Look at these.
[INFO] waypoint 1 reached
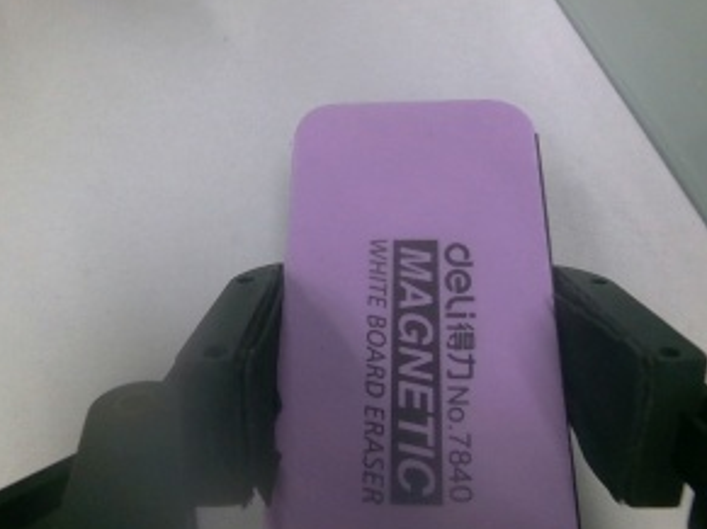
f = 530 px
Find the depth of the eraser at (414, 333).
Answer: 8.0 centimetres
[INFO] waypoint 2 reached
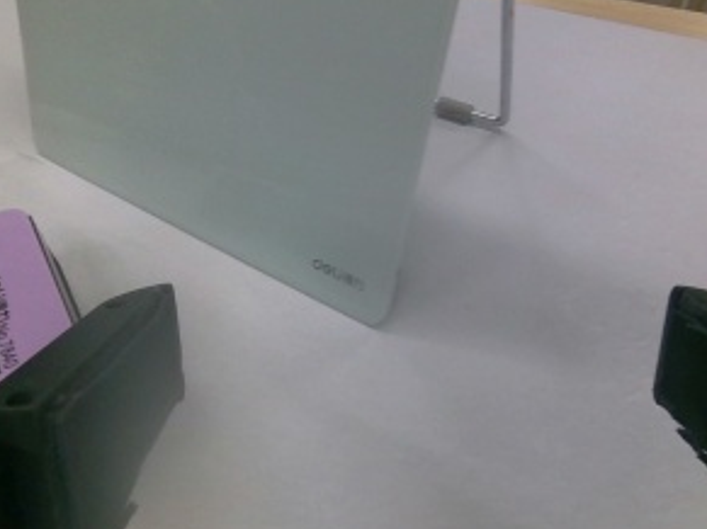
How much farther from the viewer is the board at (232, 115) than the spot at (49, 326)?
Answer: 3.2 centimetres
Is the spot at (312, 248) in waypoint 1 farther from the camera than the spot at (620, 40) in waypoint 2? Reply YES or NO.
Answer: NO
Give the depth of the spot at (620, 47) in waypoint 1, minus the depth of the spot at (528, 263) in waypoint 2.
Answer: -6.5 centimetres
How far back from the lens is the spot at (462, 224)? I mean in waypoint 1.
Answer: 8.5 centimetres
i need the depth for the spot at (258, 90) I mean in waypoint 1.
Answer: 15.3 centimetres
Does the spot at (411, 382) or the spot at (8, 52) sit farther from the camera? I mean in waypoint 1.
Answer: The spot at (8, 52)
